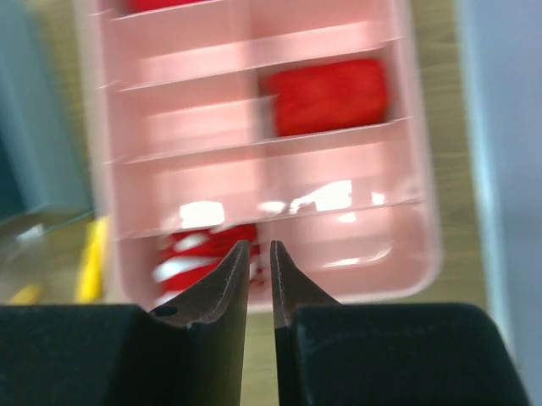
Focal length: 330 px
| forward distance from fingertips along the gripper's pointing direction to the pink tray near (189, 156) | 13.9 centimetres |
| the pink tray left-right relation to gripper | left |
